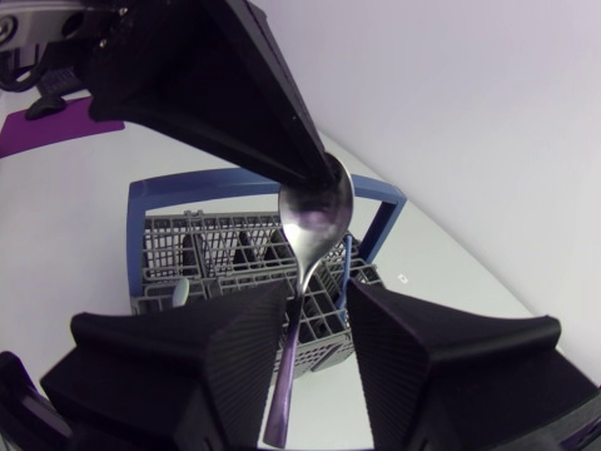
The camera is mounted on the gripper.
The range from the camera to the surface at (x=134, y=263) is 15.7 cm.
The distance between the camera and the spoon at pixel (x=312, y=219) comes out to 10.4 cm.
The extra depth of the surface at (x=192, y=213) over the surface at (x=462, y=337) is 21.4 cm.
The surface at (x=535, y=306) has a depth from the camera of 50.9 cm.
Out of the surface at (x=317, y=406) and the surface at (x=516, y=50), closest to the camera is the surface at (x=317, y=406).
The estimated distance from the surface at (x=535, y=306) to the spoon at pixel (x=312, y=219) is 73.3 cm.
Seen from the camera, the surface at (x=299, y=243) lies at a depth of 10.4 cm.
